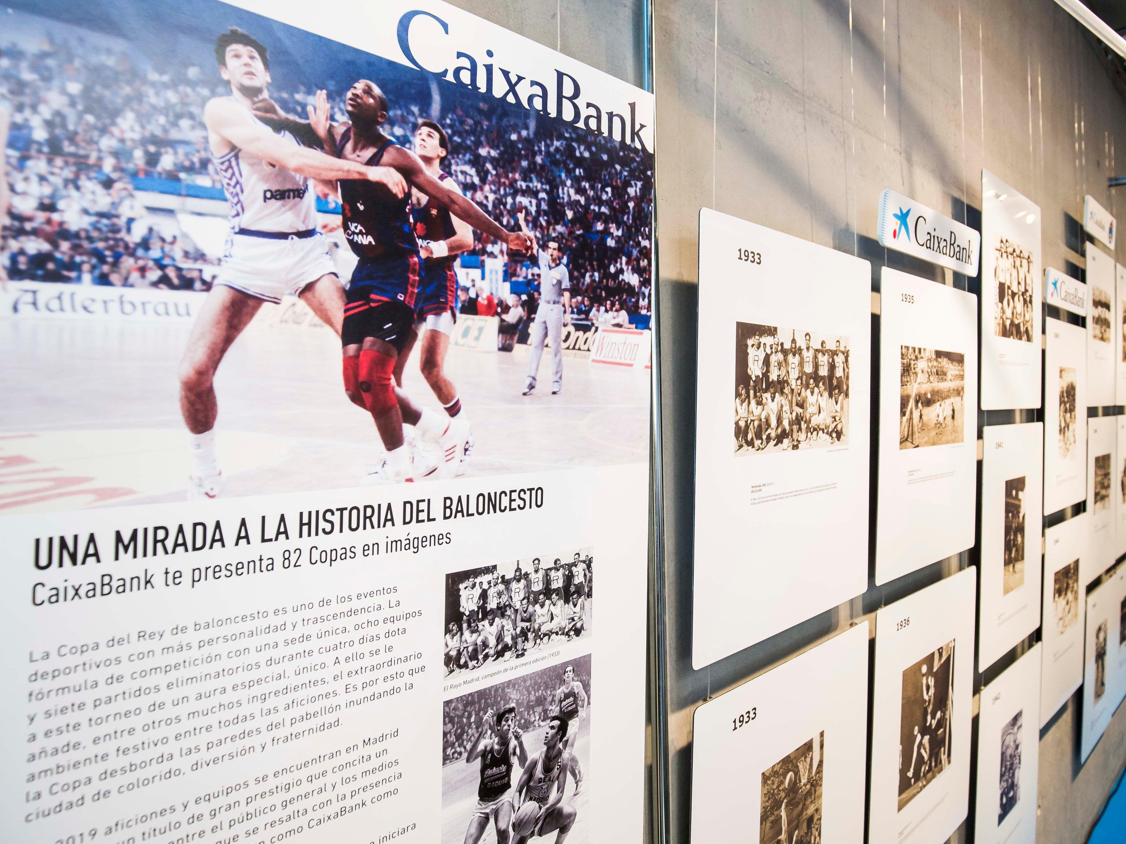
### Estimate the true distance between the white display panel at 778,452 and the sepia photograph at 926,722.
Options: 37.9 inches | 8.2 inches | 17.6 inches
37.9 inches

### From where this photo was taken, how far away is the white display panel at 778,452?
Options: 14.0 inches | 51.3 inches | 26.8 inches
51.3 inches

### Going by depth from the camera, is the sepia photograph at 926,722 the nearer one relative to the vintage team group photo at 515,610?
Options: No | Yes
No

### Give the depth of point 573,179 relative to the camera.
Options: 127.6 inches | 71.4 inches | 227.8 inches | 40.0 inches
40.0 inches

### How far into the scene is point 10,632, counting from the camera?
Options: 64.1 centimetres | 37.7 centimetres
64.1 centimetres

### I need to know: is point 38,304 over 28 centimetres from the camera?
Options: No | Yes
Yes

